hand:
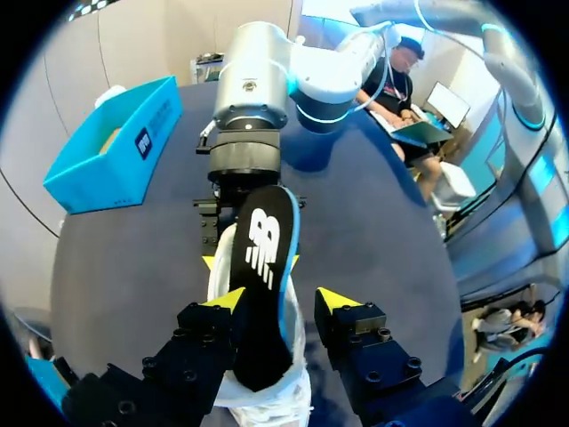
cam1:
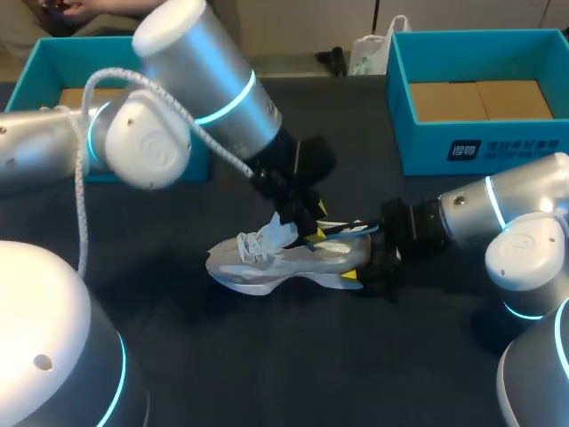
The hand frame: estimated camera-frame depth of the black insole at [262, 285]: 10.9 cm
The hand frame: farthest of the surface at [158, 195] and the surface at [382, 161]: the surface at [382, 161]
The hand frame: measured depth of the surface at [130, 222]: 27.2 cm
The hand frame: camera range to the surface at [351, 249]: 29.2 cm
